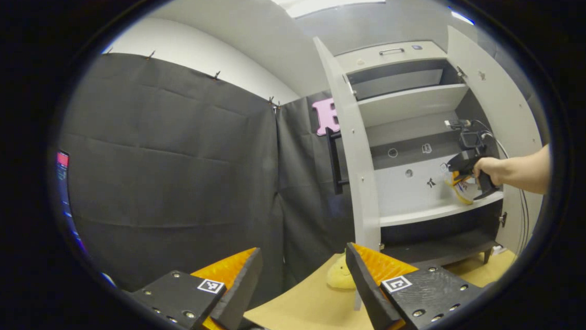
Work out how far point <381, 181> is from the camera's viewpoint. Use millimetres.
~706 millimeters
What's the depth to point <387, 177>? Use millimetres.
~693 millimeters
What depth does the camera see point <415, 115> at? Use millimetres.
~636 millimeters
